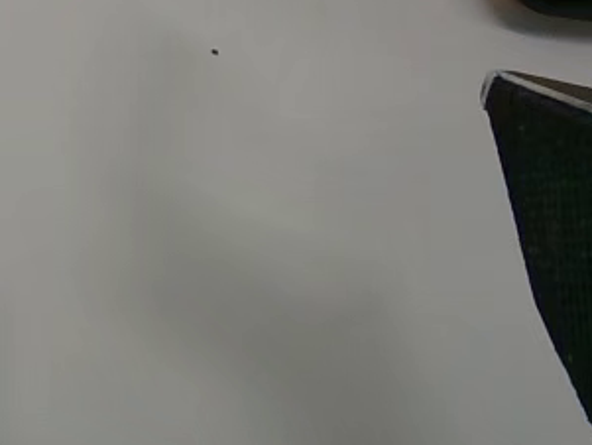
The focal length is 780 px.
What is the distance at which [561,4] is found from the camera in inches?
6.09

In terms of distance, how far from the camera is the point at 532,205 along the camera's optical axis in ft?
0.308

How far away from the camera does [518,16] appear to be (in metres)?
0.158

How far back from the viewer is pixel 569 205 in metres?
0.085

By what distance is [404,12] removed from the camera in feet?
0.518

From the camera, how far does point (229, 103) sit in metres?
0.149

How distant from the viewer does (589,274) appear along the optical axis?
8.2cm

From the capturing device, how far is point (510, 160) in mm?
99

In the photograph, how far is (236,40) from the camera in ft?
0.507

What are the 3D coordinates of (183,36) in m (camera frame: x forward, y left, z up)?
(0.154, 0.023, 0.038)
